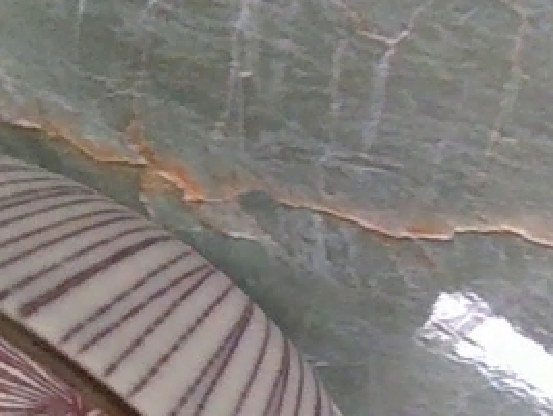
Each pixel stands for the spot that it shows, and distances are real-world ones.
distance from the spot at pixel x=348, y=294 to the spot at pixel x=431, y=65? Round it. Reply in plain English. distance from the spot at pixel x=348, y=294 to the spot at pixel x=431, y=65 is roughly 4 centimetres
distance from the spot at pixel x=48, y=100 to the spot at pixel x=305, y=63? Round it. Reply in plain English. distance from the spot at pixel x=48, y=100 to the spot at pixel x=305, y=63 is roughly 4 centimetres
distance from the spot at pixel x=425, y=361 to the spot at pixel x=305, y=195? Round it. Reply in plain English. distance from the spot at pixel x=425, y=361 to the spot at pixel x=305, y=195 is roughly 3 centimetres
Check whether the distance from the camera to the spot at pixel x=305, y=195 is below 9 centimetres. no
